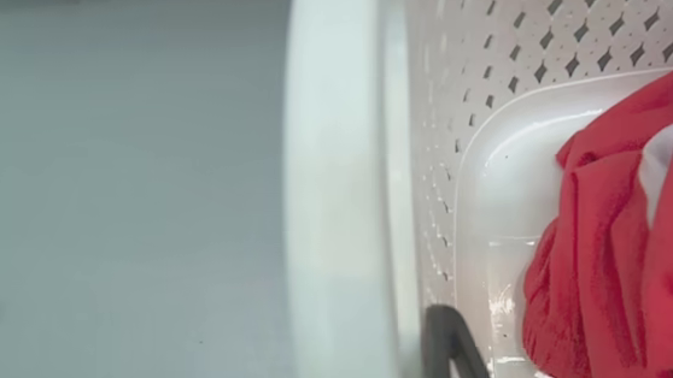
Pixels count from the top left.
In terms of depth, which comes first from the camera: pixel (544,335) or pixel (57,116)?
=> pixel (544,335)
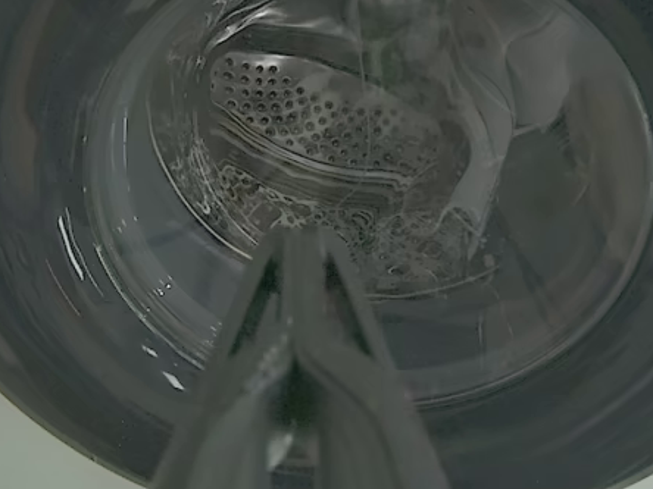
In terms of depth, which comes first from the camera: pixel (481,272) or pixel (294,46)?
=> pixel (294,46)
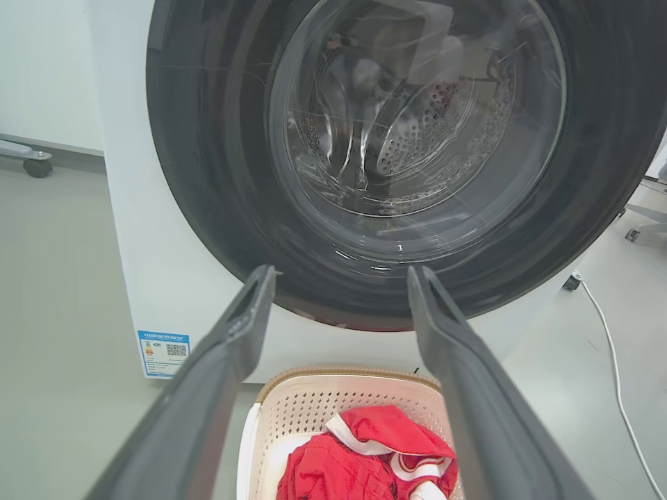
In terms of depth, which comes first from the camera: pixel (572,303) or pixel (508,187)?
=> pixel (508,187)
